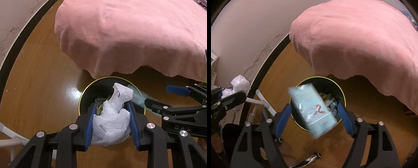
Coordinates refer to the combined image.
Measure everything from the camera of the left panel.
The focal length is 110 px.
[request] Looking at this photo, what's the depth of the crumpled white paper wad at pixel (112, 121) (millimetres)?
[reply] The depth is 99 millimeters.
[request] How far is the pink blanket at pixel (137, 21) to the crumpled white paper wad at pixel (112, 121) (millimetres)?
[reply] About 310 millimeters apart.
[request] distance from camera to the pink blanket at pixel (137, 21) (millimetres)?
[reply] It's roughly 288 millimeters from the lens.
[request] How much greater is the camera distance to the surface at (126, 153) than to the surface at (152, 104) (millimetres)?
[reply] Depth difference is 368 millimeters.
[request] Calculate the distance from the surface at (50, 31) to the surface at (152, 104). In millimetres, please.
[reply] The distance is about 928 millimeters.
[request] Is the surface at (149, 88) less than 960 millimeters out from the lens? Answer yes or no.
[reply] yes
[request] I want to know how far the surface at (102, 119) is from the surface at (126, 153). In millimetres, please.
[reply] I get 578 millimeters.
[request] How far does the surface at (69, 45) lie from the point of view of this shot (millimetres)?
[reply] Its depth is about 366 millimeters.
